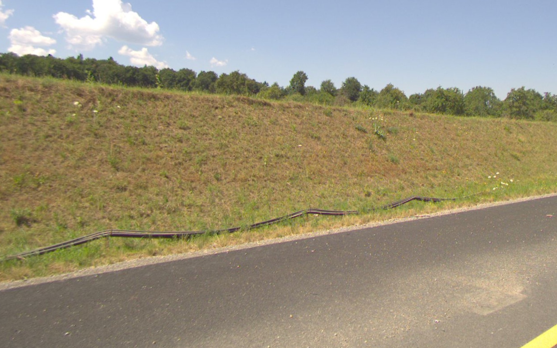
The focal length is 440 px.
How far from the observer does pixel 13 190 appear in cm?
883

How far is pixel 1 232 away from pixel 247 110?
7.96 m

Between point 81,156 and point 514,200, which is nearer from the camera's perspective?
point 81,156

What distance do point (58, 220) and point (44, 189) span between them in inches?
40.9

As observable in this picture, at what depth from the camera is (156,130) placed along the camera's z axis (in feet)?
39.2

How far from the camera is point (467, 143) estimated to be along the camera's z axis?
1945 cm

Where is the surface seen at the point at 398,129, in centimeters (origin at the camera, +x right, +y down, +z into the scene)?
(499, -176, 1778)

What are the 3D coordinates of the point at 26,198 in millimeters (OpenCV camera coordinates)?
(-4601, 410, 8759)

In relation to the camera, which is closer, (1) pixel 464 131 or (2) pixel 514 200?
(2) pixel 514 200

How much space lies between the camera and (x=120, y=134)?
1139cm

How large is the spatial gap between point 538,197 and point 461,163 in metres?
5.60

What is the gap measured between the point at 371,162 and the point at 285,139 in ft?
10.2

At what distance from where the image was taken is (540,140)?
24.2 meters

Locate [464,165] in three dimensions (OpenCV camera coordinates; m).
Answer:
(7.53, -0.31, 17.25)

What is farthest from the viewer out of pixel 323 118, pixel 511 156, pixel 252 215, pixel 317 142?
pixel 511 156

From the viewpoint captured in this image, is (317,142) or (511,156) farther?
(511,156)

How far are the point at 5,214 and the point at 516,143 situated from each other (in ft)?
72.4

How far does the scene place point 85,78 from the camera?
13.3m

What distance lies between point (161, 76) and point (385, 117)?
363 inches

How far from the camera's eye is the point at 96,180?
381 inches

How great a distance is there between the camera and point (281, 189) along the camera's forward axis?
11.6 meters

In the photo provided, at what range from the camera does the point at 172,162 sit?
11149 millimetres

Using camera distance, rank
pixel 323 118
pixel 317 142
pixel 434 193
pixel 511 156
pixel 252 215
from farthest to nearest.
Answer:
pixel 511 156 → pixel 323 118 → pixel 317 142 → pixel 434 193 → pixel 252 215
